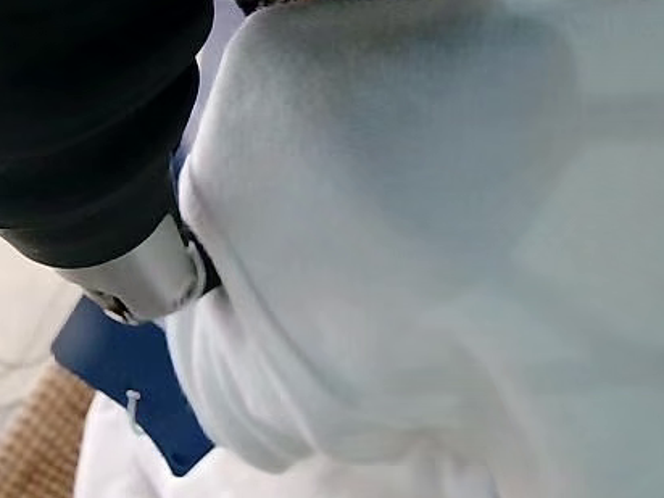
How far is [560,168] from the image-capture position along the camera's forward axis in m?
0.081

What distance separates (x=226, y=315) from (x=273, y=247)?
21 millimetres

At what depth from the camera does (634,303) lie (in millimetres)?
83

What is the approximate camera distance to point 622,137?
79 millimetres

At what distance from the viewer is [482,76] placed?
0.078 m

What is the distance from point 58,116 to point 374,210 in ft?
0.162

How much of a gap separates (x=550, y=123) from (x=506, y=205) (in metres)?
0.013

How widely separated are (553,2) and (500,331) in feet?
0.158

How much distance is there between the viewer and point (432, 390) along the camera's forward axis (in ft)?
0.308

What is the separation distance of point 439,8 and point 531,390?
61 millimetres

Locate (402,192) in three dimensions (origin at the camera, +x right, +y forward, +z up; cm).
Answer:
(1.1, 8.2, 0.9)

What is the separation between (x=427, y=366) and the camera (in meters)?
0.091

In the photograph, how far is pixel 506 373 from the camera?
88mm

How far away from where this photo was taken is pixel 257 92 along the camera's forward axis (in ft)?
0.270

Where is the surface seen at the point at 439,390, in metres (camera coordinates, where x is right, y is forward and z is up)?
(0.019, 0.094, -0.025)

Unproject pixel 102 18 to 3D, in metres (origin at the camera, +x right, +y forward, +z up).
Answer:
(-0.021, 0.045, 0.021)

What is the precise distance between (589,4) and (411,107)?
0.082 feet

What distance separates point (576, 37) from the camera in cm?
7.5
